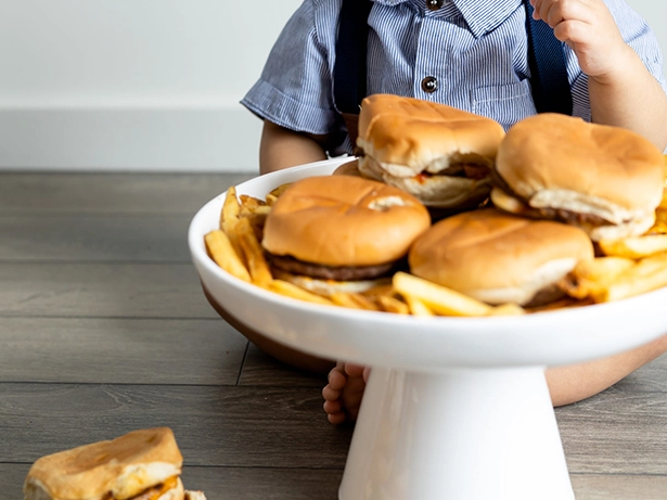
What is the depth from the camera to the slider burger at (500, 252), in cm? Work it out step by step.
Edge pixels: (417, 238), (572, 270)
Real size across the view ≈ 9.3 cm
Apparent size = √((572 − 417)² + (270 − 238)²) = 158 px
Focal length ≈ 1060 px
Depth = focal length × real size / apparent size = 1060 × 9.3 / 158 = 62.4 cm
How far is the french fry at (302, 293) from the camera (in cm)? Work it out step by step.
Edge pixels: (268, 283), (331, 305)
Real size across the view ≈ 4.1 cm
Apparent size = √((331 − 268)² + (305 − 283)²) = 67 px
Depth = focal length × real size / apparent size = 1060 × 4.1 / 67 = 64.9 cm
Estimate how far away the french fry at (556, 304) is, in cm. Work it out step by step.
Edge pixels: (524, 308), (591, 298)
Real size across the view ≈ 4.0 cm
Apparent size = √((591 − 524)² + (308 − 298)²) = 68 px
Depth = focal length × real size / apparent size = 1060 × 4.0 / 68 = 62.4 cm
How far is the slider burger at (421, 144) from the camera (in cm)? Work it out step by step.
Edge pixels: (357, 128), (493, 164)
Real size across the view ≈ 9.5 cm
Apparent size = √((493 − 357)² + (164 − 128)²) = 141 px
Depth = focal length × real size / apparent size = 1060 × 9.5 / 141 = 71.4 cm
